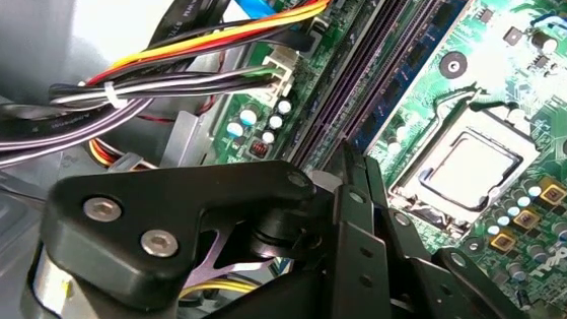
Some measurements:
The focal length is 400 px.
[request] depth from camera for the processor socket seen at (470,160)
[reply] Approximately 19.6cm.
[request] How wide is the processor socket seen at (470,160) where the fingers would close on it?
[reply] Approximately 6.9cm.
